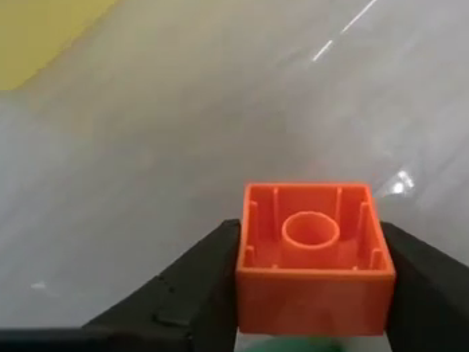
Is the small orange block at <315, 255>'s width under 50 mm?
yes
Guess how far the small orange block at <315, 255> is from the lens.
About 91 mm.
